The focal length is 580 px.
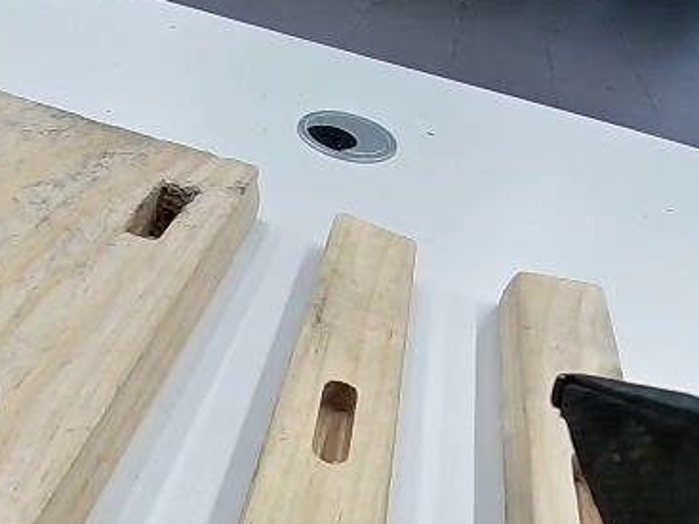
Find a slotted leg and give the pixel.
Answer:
(320, 496)

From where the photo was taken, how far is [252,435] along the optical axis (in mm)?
174

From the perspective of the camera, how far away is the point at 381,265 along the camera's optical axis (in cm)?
22.5

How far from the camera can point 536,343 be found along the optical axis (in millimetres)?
213

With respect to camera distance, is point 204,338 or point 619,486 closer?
point 619,486

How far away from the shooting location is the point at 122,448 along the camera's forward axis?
15.5 cm

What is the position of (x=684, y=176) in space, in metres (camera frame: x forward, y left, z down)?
(0.403, -0.206, -0.050)

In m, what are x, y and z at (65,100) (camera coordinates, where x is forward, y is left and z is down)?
(0.309, 0.151, -0.086)

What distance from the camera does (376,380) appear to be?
0.178 meters

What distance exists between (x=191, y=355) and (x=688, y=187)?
33.3 centimetres

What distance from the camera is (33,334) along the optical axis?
152 millimetres

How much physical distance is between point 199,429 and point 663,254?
0.262m

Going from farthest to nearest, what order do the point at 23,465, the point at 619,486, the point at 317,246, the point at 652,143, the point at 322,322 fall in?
1. the point at 652,143
2. the point at 317,246
3. the point at 322,322
4. the point at 23,465
5. the point at 619,486

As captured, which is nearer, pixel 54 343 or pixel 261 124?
pixel 54 343

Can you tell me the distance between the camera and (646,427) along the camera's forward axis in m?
0.076

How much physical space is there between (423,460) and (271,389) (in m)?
0.055

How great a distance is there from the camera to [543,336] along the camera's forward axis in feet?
0.710

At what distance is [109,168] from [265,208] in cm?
7.5
